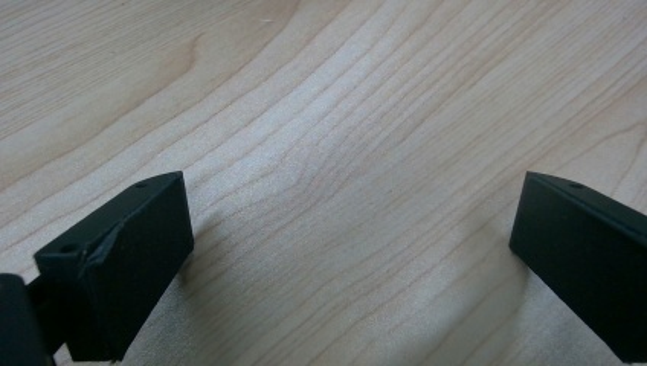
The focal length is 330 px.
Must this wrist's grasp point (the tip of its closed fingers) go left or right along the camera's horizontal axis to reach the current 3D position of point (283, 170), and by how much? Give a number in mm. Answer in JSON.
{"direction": "left", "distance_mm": 27}

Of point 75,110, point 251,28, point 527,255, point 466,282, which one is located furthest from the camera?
point 251,28

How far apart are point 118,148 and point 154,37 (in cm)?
6.7

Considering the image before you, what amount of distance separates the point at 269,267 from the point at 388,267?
0.148 ft

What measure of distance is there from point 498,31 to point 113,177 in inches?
7.98

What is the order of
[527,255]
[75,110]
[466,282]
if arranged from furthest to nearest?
1. [75,110]
2. [466,282]
3. [527,255]

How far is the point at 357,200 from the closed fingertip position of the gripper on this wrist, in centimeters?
2.6

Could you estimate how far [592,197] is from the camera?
77mm

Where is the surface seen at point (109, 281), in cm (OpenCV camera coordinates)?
(-4.1, 1.9, 6.2)

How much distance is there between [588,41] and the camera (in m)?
0.173

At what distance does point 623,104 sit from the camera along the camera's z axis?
0.157 meters

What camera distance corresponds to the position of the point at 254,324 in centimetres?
11.8

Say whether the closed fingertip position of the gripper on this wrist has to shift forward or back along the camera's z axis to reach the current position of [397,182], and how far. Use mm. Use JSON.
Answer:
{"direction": "forward", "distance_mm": 29}

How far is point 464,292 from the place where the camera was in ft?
0.401

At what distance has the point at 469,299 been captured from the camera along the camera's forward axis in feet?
0.398

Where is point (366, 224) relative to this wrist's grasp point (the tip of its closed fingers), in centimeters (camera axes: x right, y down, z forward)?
(0.7, 1.5, 2.1)

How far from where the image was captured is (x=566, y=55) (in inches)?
6.67

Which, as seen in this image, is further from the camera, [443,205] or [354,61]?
[354,61]

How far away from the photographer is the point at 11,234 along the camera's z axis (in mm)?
130

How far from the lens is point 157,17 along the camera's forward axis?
17.9cm

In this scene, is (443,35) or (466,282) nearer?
(466,282)

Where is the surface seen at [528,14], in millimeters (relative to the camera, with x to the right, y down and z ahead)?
(113, -93, 181)

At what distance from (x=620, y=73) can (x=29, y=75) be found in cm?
29.3

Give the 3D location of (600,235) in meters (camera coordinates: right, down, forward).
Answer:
(0.059, 0.011, 0.070)

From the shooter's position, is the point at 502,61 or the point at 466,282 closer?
the point at 466,282

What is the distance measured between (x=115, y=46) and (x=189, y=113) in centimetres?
6.2
